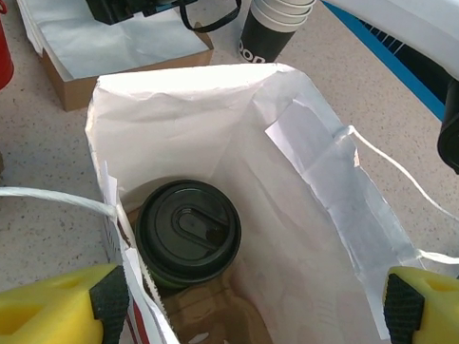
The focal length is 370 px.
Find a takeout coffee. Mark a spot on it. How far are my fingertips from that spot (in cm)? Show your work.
Where the fingertips would meet: pixel (253, 284), depth ≈ 9.3 cm
Takeout coffee: pixel (186, 229), depth ≈ 29.6 cm
Ahead = object depth − fingertip depth = 29.6 − 9.3 = 20.3 cm
Right of the fingertips ≈ -5.0 cm
Down from the fingertips ≈ 3.0 cm
Distance = √(ahead² + right² + down²) = √(20.3² + (-5.0)² + 3.0²) = 21.1 cm
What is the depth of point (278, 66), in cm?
23.4
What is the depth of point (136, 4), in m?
0.388
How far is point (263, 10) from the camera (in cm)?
51.2
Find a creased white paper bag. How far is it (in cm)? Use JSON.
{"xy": [229, 125], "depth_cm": 29.1}
